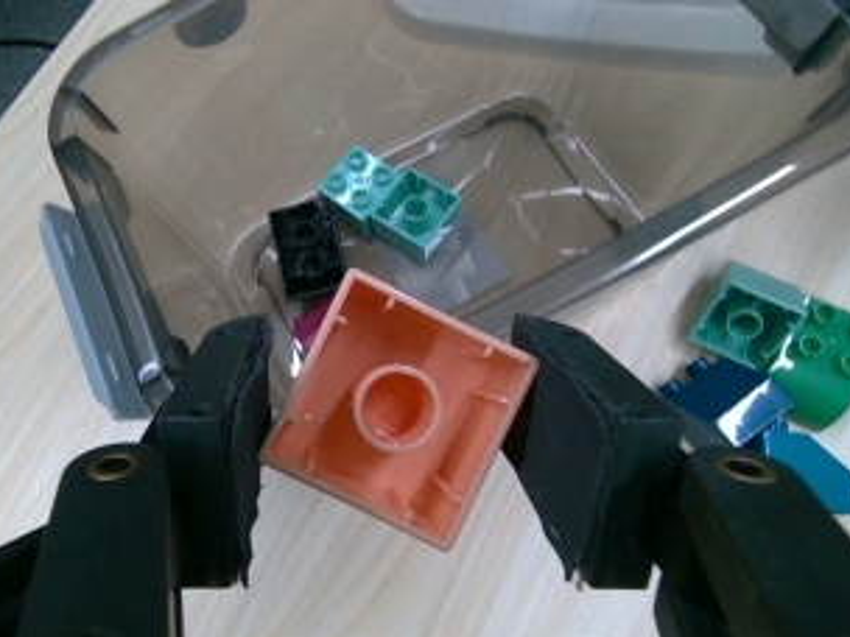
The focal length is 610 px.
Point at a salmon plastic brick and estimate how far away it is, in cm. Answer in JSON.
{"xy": [409, 386], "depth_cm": 9.4}
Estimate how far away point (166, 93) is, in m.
0.24
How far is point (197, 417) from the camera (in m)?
0.07
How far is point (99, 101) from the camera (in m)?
0.22
